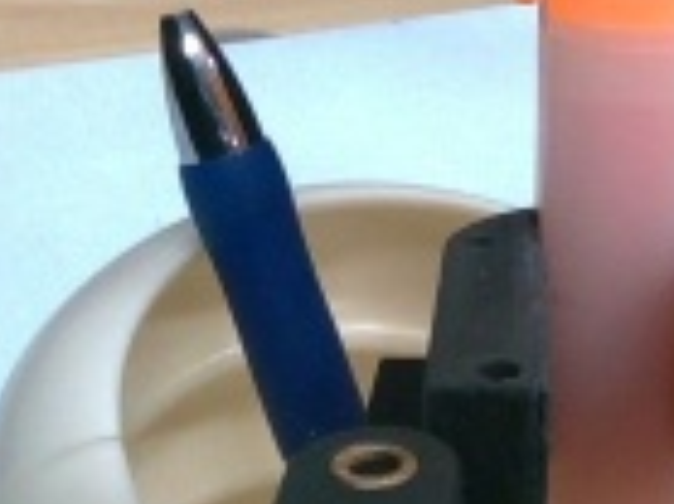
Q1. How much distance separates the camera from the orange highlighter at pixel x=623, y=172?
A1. 8.8 cm

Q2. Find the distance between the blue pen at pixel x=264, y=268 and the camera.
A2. 10.5 cm

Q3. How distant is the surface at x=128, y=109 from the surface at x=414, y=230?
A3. 19.4 cm

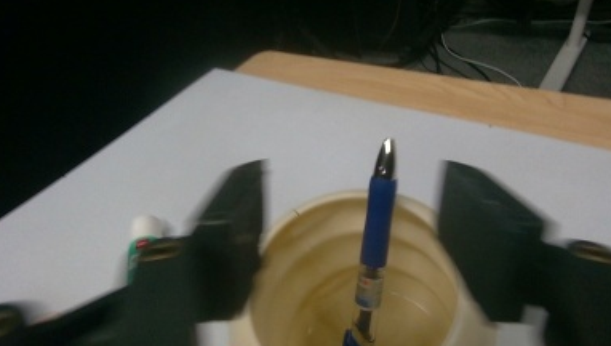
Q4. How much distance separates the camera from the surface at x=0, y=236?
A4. 36.8 cm

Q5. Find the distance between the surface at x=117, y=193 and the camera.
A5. 37.1 cm

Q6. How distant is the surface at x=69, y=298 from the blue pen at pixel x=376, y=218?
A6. 28.5 cm

